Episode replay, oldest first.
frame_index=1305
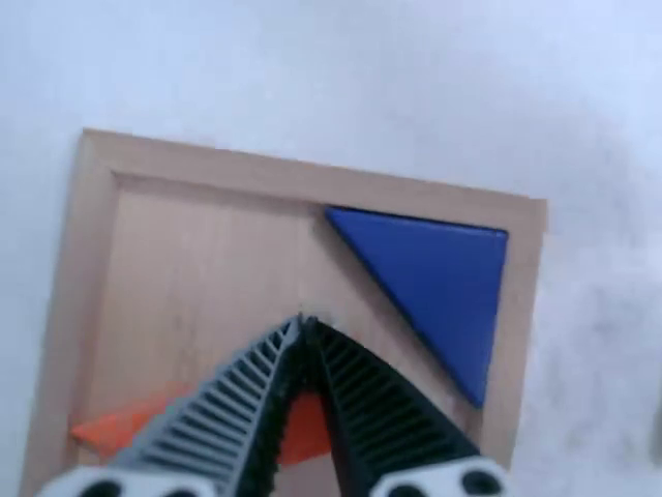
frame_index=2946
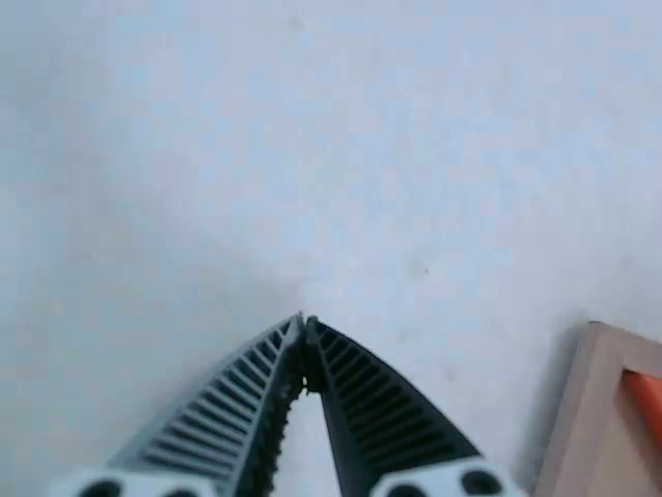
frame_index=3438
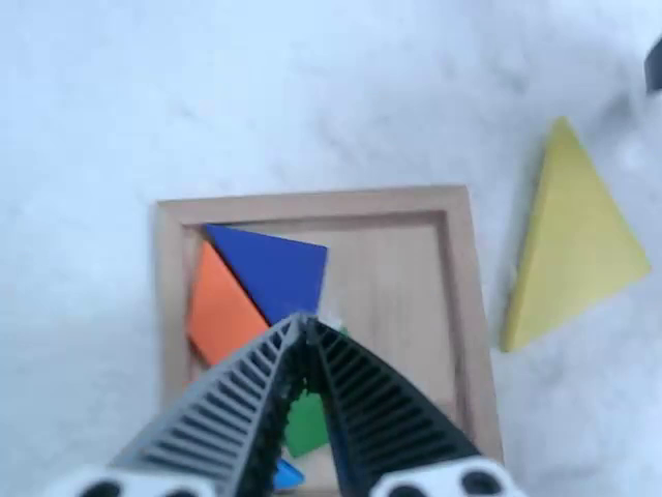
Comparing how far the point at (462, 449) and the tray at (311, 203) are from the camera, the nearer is the point at (462, 449).
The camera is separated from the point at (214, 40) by 8 inches.
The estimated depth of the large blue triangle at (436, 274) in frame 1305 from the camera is 5 inches.
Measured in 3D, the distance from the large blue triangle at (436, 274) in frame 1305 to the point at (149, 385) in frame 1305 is 3 inches.
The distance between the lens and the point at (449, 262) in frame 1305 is 5 inches.
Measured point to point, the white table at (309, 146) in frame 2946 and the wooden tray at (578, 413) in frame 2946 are 4 inches apart.
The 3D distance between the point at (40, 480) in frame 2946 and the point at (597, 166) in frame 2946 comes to 7 inches.
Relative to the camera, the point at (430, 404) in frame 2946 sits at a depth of 4 inches.
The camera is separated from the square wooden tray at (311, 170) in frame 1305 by 5 inches.
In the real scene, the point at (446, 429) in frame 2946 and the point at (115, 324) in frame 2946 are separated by 4 inches, point to point.
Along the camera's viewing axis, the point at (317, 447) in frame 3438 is 7 inches out.
